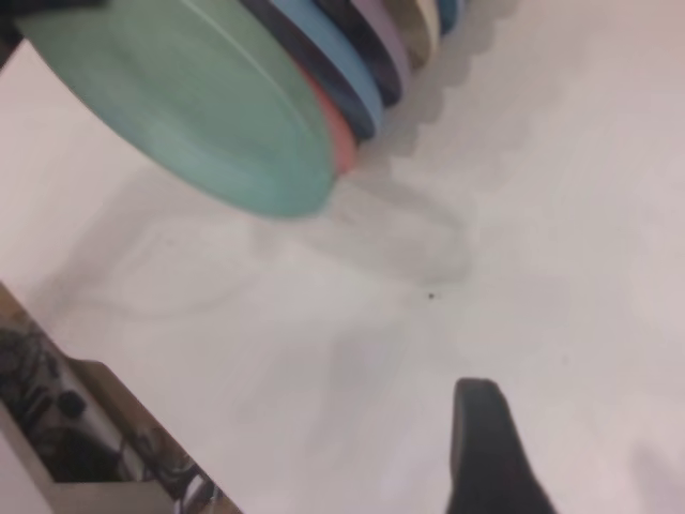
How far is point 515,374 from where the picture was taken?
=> Approx. 49.4 cm.
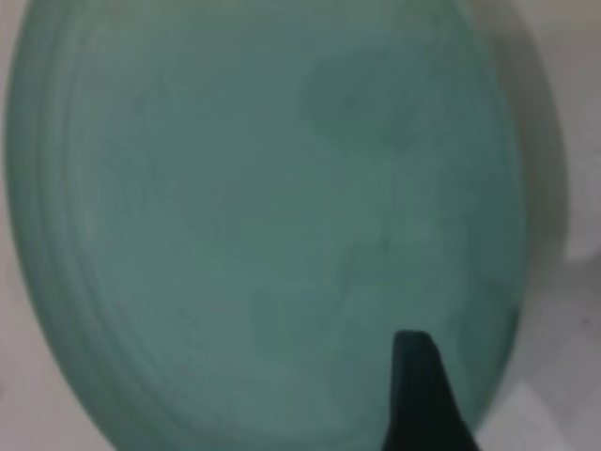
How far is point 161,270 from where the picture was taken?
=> Approx. 22.2 cm.
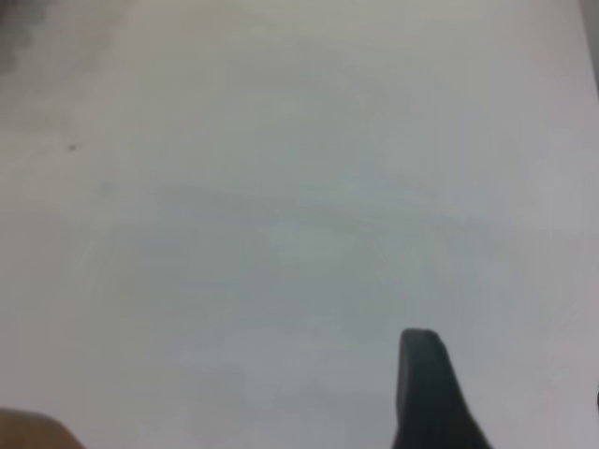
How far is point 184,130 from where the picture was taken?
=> Approx. 56.3 cm.
